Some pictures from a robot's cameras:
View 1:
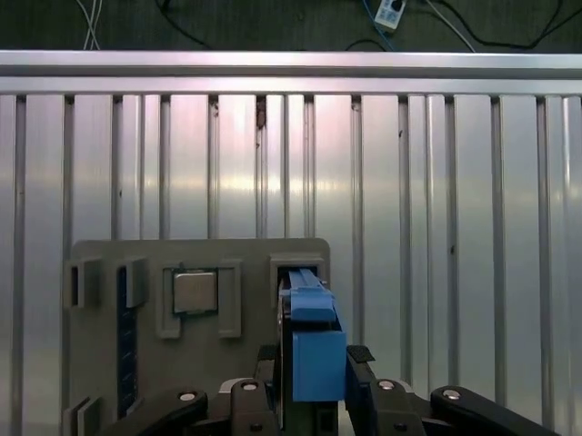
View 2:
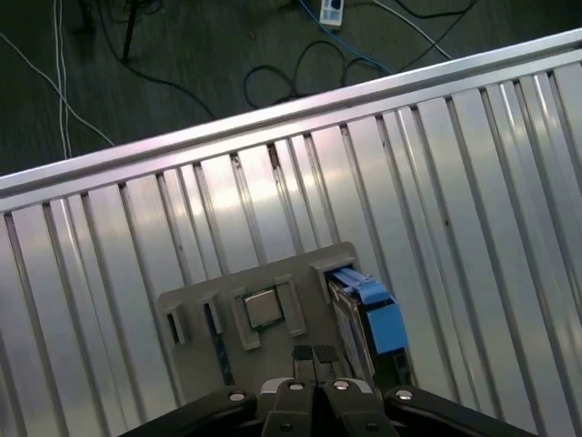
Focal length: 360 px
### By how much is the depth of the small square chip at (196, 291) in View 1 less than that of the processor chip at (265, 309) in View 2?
3.1 inches

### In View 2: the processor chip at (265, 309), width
Approximately 1.2 inches

